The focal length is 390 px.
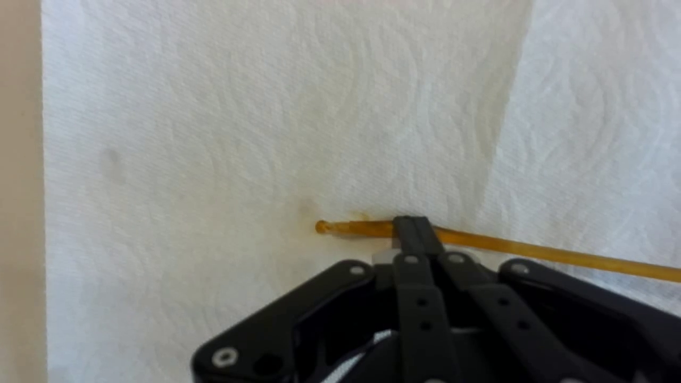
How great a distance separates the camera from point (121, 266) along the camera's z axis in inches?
6.90

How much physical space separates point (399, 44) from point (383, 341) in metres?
0.11

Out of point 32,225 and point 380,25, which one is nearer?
point 380,25

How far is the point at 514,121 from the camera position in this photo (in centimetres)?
15.6

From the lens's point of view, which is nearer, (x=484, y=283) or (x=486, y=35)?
(x=484, y=283)

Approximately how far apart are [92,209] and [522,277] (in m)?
0.17

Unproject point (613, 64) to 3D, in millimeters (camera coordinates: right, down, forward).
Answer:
(104, -50, 150)

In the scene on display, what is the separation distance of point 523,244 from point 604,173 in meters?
0.04

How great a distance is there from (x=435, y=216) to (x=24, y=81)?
0.18 meters

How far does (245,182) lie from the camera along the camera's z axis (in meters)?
0.17

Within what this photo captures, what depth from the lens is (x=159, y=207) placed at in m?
0.17

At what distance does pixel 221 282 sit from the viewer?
0.574 ft

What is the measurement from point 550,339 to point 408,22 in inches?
4.66

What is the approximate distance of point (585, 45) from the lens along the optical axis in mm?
149

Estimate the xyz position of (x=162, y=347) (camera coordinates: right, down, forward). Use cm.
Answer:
(-8.5, 7.2, 18.3)

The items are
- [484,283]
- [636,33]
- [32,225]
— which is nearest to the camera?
[484,283]

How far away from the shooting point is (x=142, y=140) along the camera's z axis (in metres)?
0.16

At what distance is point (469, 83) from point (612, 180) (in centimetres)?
7.2

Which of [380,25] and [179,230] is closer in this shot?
[380,25]

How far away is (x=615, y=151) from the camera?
0.16 m

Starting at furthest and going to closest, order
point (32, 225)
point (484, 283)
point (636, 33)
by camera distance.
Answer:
1. point (32, 225)
2. point (636, 33)
3. point (484, 283)

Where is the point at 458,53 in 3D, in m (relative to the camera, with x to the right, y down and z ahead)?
(0.045, -0.055, 0.151)

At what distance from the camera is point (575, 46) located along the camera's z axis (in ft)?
0.49
